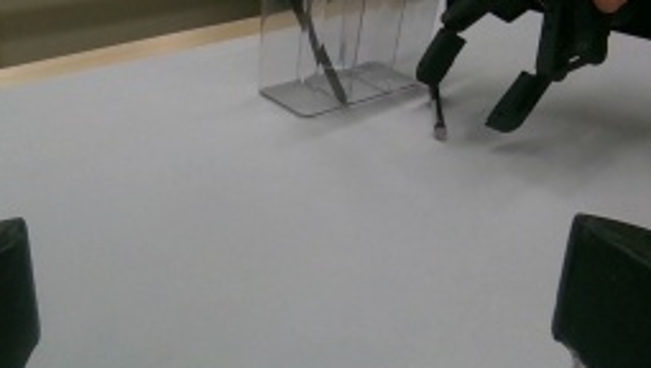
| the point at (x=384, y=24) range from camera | 40 cm |
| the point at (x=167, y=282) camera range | 24 cm |
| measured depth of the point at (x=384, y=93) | 44 cm |
